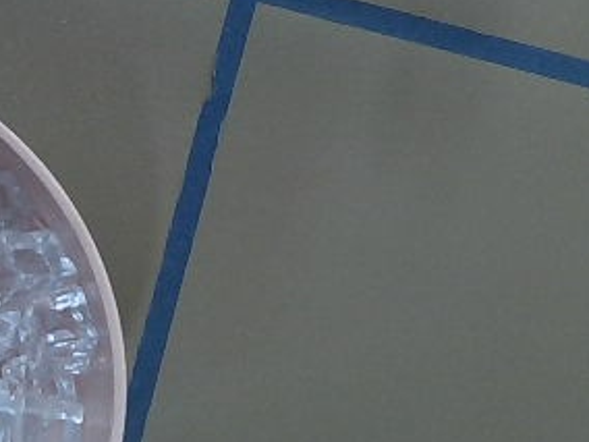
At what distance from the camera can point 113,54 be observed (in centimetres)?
36.0

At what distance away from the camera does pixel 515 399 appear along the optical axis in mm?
393

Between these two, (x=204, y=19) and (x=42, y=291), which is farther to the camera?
(x=204, y=19)

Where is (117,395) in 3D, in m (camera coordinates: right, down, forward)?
(-0.051, 0.050, 0.273)

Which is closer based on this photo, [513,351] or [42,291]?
[42,291]

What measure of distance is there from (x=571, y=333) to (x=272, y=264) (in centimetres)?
12.0

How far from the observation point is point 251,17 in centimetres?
36.7

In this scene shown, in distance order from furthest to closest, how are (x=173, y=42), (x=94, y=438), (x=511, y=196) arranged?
1. (x=511, y=196)
2. (x=173, y=42)
3. (x=94, y=438)

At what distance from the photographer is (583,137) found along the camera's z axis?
0.390 metres

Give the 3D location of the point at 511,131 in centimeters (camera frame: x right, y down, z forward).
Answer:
(8.2, -3.4, 38.6)

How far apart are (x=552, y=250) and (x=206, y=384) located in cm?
14.4

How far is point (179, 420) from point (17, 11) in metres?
0.169

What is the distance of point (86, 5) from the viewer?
1.171 feet

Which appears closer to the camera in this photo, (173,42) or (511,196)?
(173,42)

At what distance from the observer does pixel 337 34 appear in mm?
373

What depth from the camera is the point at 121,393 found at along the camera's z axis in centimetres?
27.3

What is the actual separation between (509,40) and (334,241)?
102mm

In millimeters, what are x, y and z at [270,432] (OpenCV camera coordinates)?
(-10, 83, 378)

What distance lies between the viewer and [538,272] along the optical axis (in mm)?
391

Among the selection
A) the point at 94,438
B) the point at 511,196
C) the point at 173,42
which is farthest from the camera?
the point at 511,196

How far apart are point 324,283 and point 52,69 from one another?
0.133m

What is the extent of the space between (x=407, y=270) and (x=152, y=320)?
101 millimetres

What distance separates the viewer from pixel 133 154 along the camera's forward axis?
0.363 metres
